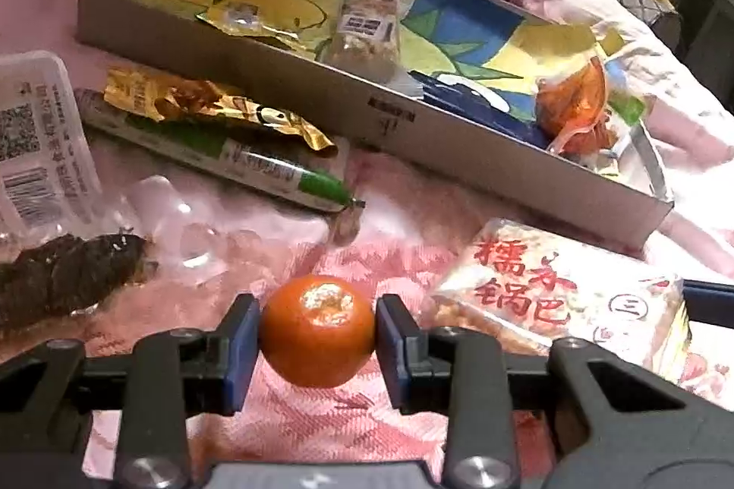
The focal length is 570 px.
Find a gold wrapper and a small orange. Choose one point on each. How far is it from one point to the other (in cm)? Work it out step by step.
Gold wrapper: at (200, 102), depth ≈ 25.4 cm
Small orange: at (318, 329), depth ≈ 13.6 cm
Offset in the image plane ≈ 9.0 cm
Depth offset = 25.4 - 13.6 = 11.8 cm
Total distance = √(offset in the image plane² + depth offset²) = √(9.0² + 11.8²) = 14.8 cm
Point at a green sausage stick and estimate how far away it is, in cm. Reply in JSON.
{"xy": [238, 162], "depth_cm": 24.1}
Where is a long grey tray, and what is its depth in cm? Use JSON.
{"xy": [390, 117], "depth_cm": 27.9}
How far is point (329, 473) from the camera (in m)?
0.061
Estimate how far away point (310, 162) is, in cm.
25.7
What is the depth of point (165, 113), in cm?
24.3
